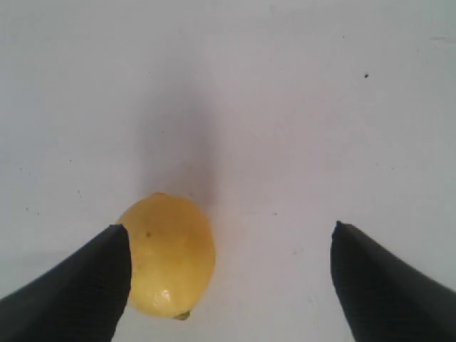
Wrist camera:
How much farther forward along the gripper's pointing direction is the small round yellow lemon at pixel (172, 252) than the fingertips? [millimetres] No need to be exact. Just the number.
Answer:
36
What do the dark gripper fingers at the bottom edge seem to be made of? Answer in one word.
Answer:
Plastic
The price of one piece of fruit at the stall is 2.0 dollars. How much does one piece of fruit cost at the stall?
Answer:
2.0 dollars
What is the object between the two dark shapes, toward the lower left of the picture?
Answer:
A yellow-orange round fruit
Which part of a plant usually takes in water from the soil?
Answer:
The roots
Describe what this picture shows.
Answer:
A yellow-orange fruit rests on a pale, lightly speckled surface, with two blurry dark gripper fingers at the bottom of the view.
